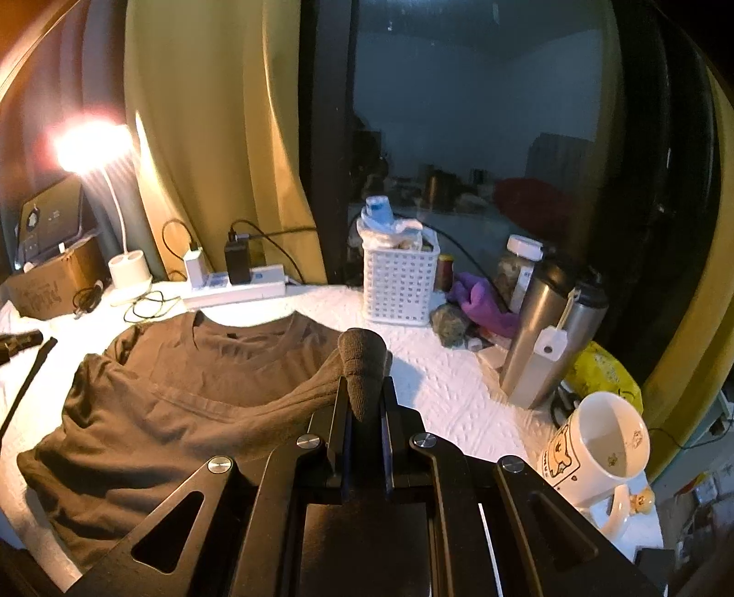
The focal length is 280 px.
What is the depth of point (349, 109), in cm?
35.0
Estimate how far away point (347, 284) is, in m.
0.48
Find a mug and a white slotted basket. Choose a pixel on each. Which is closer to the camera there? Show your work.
Mug: at (574, 454), depth: about 15.9 cm
White slotted basket: at (398, 278), depth: about 36.2 cm
Comparison: 15.9 < 36.2
Closer to the camera: mug
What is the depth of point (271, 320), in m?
0.41
